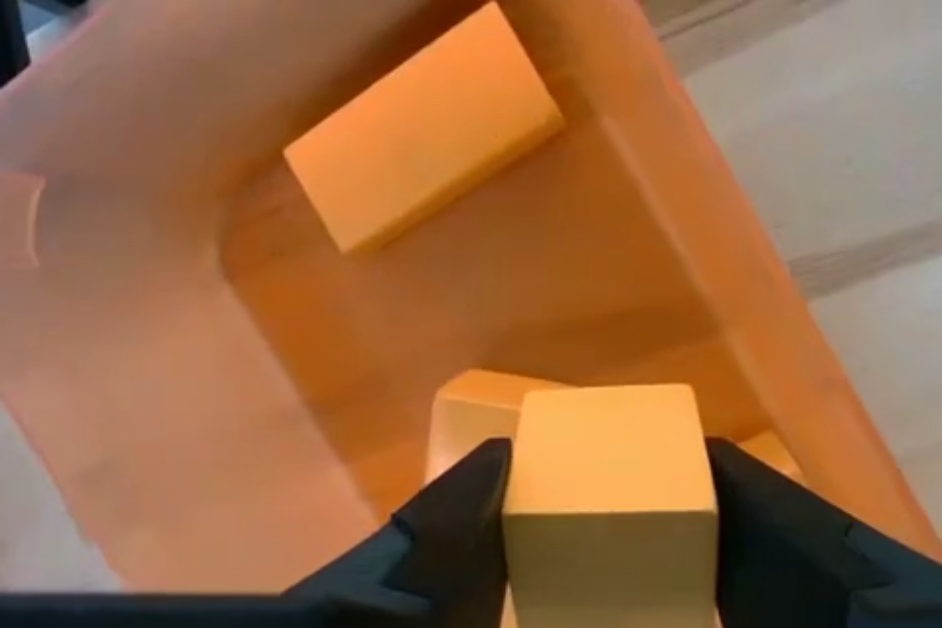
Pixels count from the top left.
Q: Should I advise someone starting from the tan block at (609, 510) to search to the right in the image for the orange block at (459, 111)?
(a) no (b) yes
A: a
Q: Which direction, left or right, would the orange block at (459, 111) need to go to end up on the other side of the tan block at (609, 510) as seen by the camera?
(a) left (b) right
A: b
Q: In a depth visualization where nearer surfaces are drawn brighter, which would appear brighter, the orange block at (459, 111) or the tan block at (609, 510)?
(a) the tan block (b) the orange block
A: a
